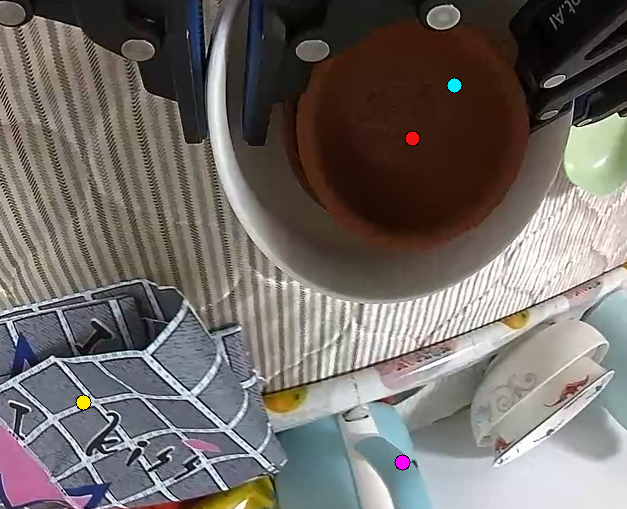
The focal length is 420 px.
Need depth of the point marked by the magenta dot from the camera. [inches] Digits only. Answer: 11.4
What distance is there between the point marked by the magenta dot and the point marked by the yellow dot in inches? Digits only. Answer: 9.3
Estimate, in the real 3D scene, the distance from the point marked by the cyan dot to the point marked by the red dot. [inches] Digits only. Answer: 0.9
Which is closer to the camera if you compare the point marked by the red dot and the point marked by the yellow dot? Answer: point marked by the red dot
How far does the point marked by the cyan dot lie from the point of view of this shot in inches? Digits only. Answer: 4.8
